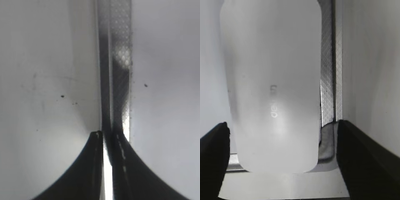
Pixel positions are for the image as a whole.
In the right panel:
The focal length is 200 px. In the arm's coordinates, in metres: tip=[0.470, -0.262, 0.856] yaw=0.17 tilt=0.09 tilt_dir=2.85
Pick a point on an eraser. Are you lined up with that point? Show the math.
Eraser: at (271, 83)
Where the gripper would land: (284, 116)
Error right in the image ≈ -0.009 m
Error up in the image ≈ 0.024 m
Image right, in the arm's axes = (cos(yaw), sin(yaw)) = (cos(0.17), sin(0.17)) = (0.986, 0.169)
Image up, in the arm's axes = (-sin(yaw), cos(yaw)) = (-0.169, 0.986)
Move = error right · image right + error up · image up = -0.009 · (0.986, 0.169) + 0.024 · (-0.169, 0.986) = (-0.013, 0.022) m
Target = tip + move = (0.470, -0.262) + (-0.013, 0.022) = (0.457, -0.240) m
Length of the move = √((-0.013)² + 0.022²) = 0.026 m
Lined up (within 0.02 m)? 0.026 ≥ 0.02, so no
